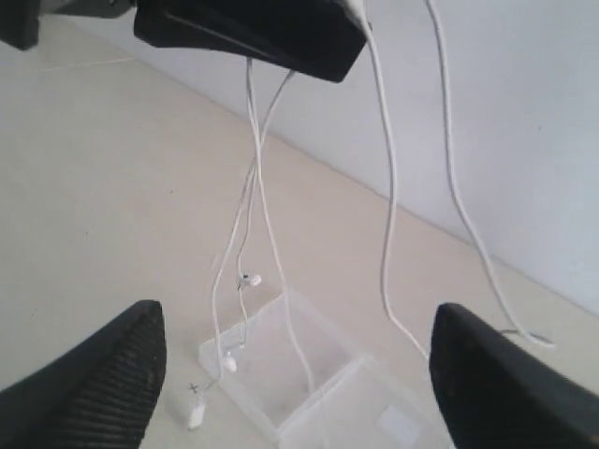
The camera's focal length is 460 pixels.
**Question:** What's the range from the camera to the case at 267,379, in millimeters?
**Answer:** 386 mm

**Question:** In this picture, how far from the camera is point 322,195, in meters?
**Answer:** 0.64 m

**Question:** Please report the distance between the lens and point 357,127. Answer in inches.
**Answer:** 25 in

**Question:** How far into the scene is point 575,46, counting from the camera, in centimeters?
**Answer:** 44 cm

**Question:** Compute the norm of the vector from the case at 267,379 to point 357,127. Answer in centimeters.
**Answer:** 38 cm

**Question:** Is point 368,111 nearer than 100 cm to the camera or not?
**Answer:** yes

